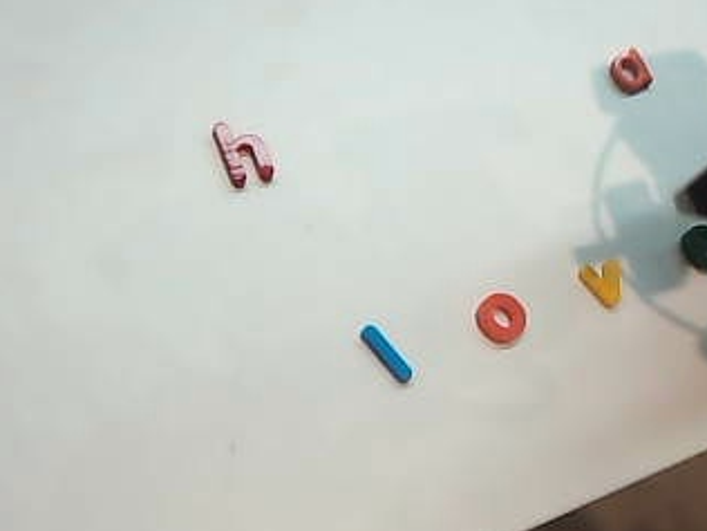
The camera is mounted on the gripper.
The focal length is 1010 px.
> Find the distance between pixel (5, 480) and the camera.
0.416 metres.
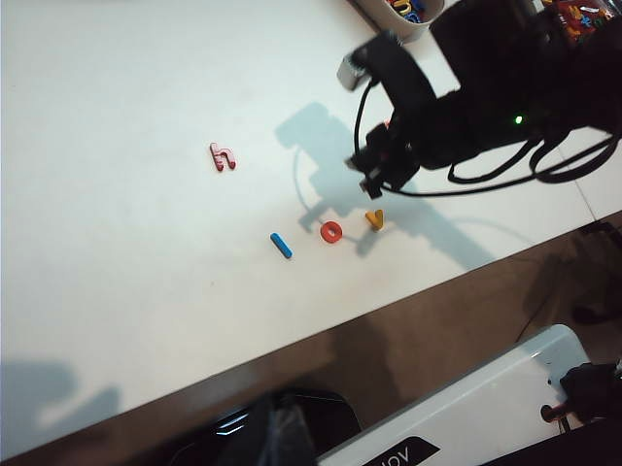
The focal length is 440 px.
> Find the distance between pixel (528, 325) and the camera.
1.457 metres.
